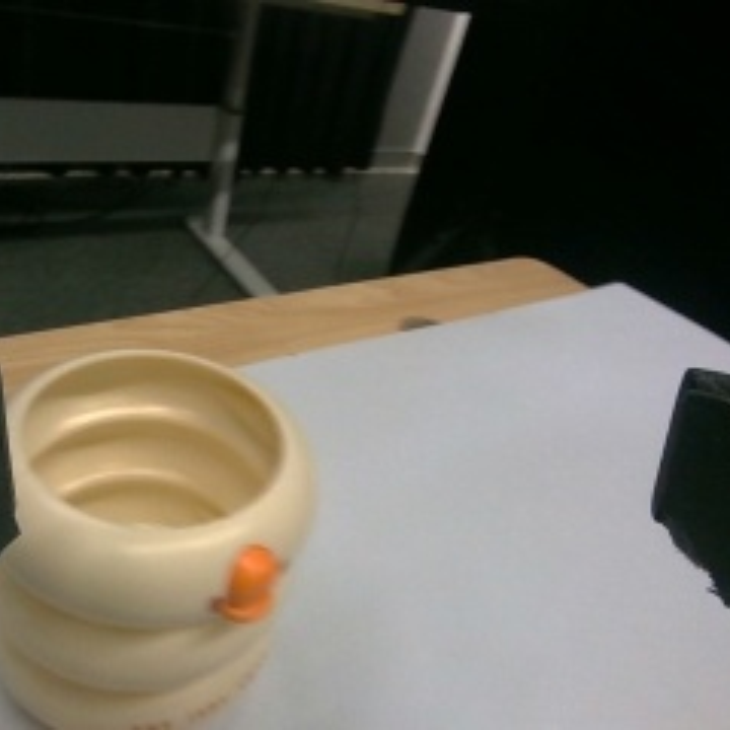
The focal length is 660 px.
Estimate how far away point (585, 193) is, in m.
1.298
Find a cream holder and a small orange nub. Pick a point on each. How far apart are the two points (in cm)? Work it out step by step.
Cream holder: at (159, 463), depth ~ 25.2 cm
Small orange nub: at (244, 603), depth ~ 17.4 cm
Gap in the image plane ~ 4.4 cm
Depth gap = 25.2 - 17.4 = 7.8 cm
Straight-line distance = sqrt(gap in the image plane**2 + depth gap**2) = sqrt(4.4**2 + 7.8**2) = 9.0 cm
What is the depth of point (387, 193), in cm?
259.0
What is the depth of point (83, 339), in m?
0.432
